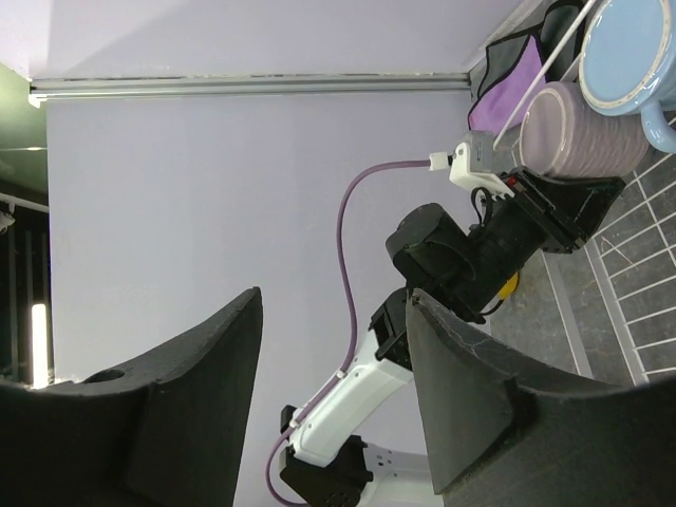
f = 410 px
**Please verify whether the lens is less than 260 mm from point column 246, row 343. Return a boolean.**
true

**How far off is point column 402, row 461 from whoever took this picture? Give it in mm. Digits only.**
566

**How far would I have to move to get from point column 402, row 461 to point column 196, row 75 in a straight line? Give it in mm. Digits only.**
852

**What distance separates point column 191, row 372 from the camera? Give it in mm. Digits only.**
78

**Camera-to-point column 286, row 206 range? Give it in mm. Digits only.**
917

